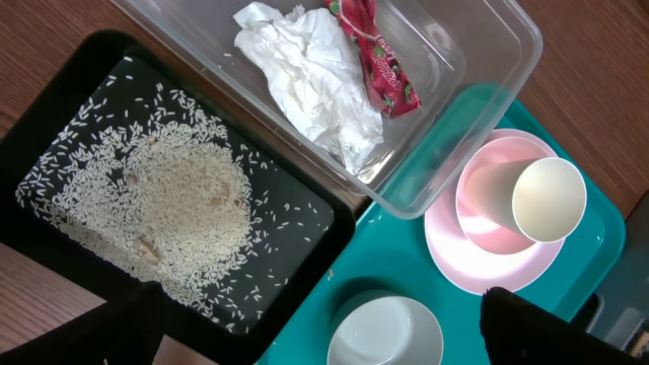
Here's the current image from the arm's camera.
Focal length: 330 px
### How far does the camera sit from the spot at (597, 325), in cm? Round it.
39 cm.

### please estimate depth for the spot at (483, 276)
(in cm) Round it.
38 cm.

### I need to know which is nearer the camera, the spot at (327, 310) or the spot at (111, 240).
The spot at (111, 240).

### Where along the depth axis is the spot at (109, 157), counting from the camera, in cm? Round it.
29 cm.

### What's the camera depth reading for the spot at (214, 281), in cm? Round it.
32 cm.

